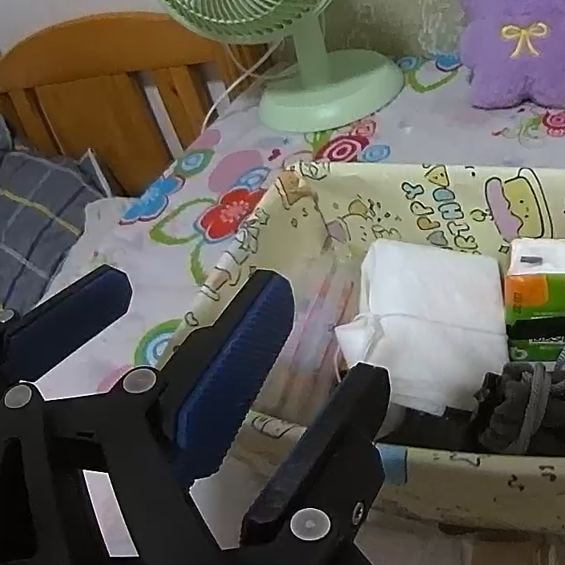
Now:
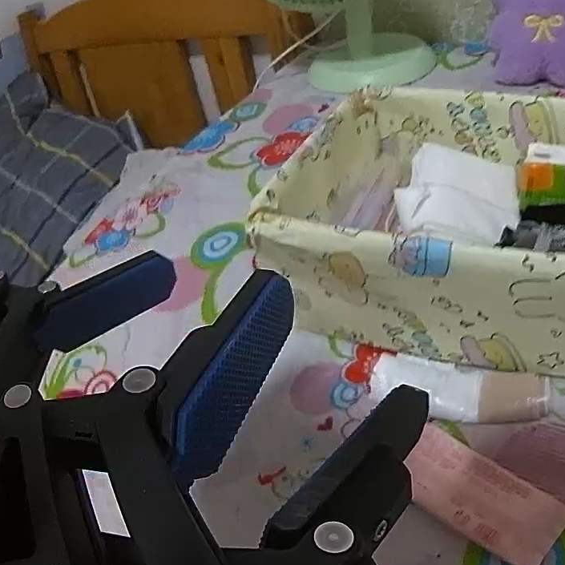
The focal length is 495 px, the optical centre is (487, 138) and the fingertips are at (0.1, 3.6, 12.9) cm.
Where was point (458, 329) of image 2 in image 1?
[435, 510]
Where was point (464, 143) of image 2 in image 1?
[429, 229]
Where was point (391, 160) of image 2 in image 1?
[341, 252]
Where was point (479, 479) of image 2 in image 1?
out of view
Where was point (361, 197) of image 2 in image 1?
[302, 320]
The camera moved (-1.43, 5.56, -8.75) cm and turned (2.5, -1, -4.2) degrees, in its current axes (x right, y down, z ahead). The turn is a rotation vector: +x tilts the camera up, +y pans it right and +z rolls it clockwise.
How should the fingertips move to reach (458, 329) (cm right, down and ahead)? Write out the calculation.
Same point in image 1: (435, 510)
Lens distortion: too large to triangulate
Estimated depth ~ 23.7 cm
Right of the camera ~ -1.5 cm
Down from the camera ~ 9.7 cm
From the fingertips = (right, down, depth) - fingertips = (-1.5, 9.7, 23.7) - (0.1, 3.6, 12.9) = (-1.6, 6.1, 10.8) cm
Is that point where the fingertips would close? no
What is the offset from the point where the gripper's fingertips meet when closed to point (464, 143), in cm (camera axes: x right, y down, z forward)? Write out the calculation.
Same point in image 1: (429, 229)
Lens distortion: small
Corrected for the turn = (429, 229) rotated by (-2.5, 1, 4.2) degrees = (430, 247)
Disparity in y = 247 - 143 = 104 px
Pixels from centre = 247 - 138 = 109 px
Depth = (focal length * move down - pixels from centre * move ahead) / disparity = (495 * 5.56 - 109 * (-8.75)) / 104 = (2752.2 - (-953.75)) / 104 = 3705.95 / 104 = 35.6 cm
Right of the camera = (x - centre x) * depth / focal length = (464 - 487) * 35.6 / 495 = -1.7 cm
Down from the camera = (y - centre y) * depth / focal length = (143 - 138) * 35.6 / 495 = 0.4 cm
From the fingertips = (right, down, depth) - fingertips = (-1.7, 0.4, 35.6) - (0.1, 3.6, 12.9) = (-1.8, -3.2, 22.7) cm
Is that point where the fingertips would close? no
